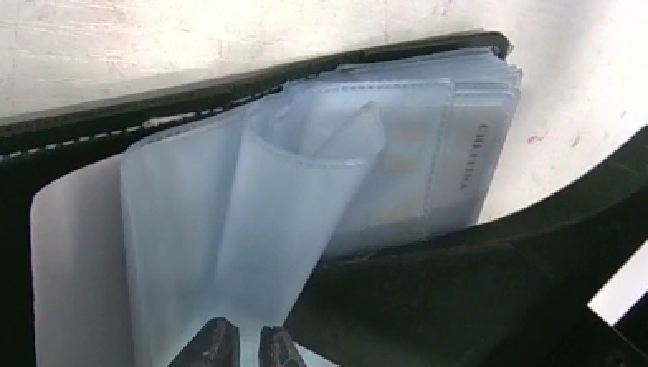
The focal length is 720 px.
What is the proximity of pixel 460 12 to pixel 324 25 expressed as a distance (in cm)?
5.3

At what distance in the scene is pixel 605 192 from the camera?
0.188 metres

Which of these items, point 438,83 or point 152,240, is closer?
point 152,240

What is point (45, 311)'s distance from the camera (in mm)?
128

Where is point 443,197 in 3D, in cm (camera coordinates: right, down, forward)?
(2.9, 0.4, 18.1)

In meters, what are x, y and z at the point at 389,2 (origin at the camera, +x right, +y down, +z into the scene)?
(0.015, -0.041, 0.170)

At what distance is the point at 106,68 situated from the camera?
0.120 metres

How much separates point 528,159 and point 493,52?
7.4cm

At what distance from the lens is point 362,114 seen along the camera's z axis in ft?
0.510

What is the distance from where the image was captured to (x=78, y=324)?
0.444 feet

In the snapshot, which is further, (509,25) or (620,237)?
(509,25)

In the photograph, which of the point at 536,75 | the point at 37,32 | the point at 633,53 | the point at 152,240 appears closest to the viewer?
the point at 37,32

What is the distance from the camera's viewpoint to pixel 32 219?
0.118 metres

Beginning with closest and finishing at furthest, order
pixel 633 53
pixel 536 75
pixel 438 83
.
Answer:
1. pixel 438 83
2. pixel 536 75
3. pixel 633 53

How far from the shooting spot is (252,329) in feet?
0.510

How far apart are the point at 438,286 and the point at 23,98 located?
106 mm

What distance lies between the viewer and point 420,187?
176 mm

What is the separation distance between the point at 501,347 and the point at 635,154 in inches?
2.46

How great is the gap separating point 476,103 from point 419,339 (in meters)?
0.059

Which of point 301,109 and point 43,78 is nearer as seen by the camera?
point 43,78

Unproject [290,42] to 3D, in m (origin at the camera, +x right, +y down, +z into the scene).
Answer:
(-0.007, -0.029, 0.151)

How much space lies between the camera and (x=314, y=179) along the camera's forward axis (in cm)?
14.4
